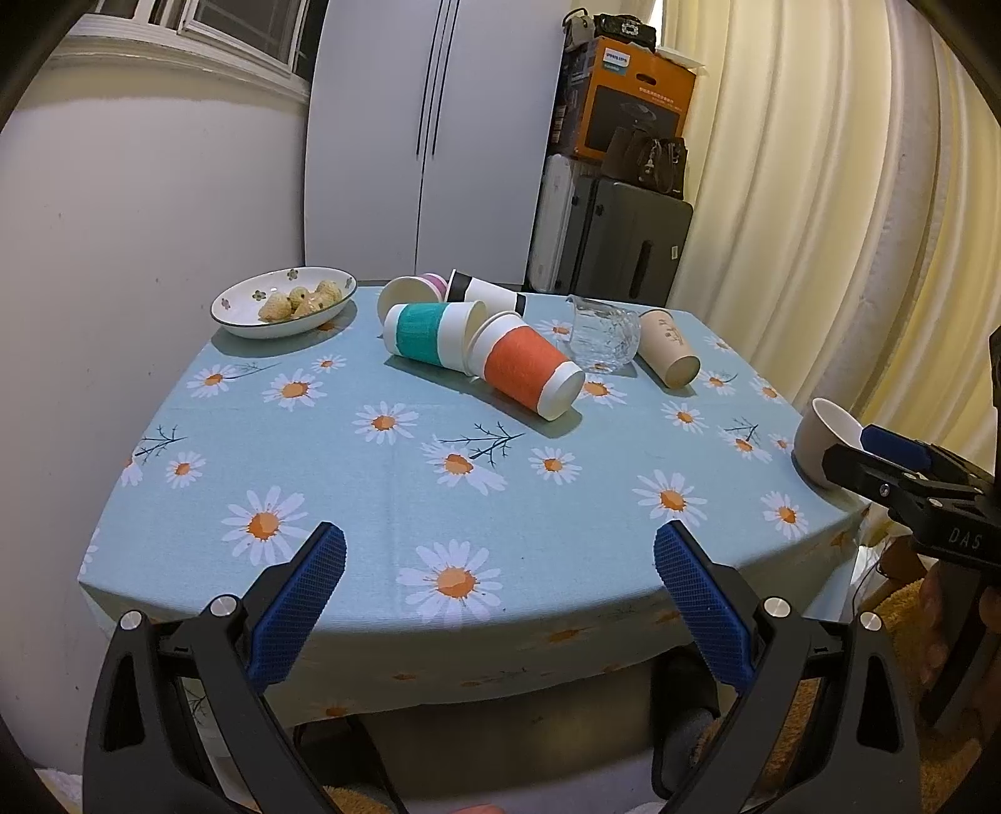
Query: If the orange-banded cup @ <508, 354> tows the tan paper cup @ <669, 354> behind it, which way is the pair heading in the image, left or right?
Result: Left.
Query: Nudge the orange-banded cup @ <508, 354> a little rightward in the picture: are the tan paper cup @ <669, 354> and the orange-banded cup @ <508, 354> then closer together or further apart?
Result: Closer together.
